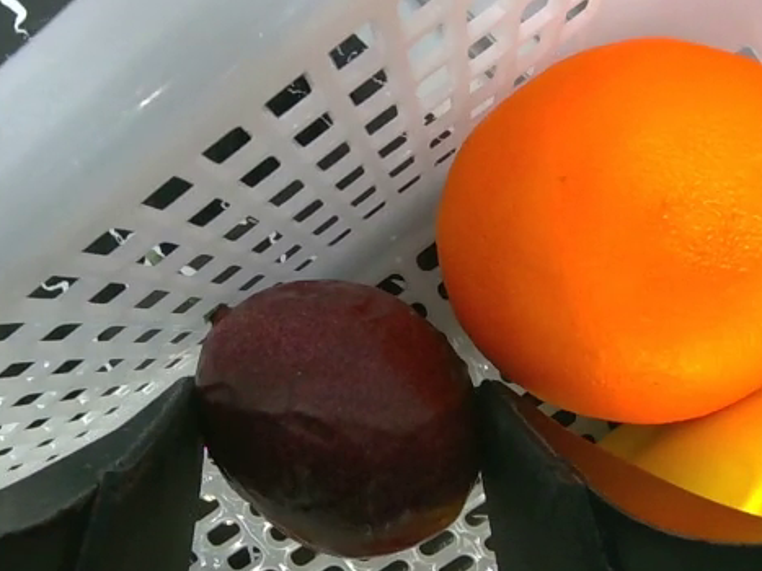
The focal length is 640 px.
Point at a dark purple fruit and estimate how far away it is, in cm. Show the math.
Position in the image: (336, 389)
Endpoints: (199, 419), (475, 419)
Span in pixels = 475 - 199 = 276 px
True span ≈ 5.7 cm
Distance from the camera = focal length * true span / span in pixels = 640 * 5.7 / 276 = 13.2 cm
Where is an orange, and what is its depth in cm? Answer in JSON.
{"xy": [655, 227], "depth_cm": 11.2}
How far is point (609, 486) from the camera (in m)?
0.09
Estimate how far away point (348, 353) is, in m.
0.12
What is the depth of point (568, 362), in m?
0.12
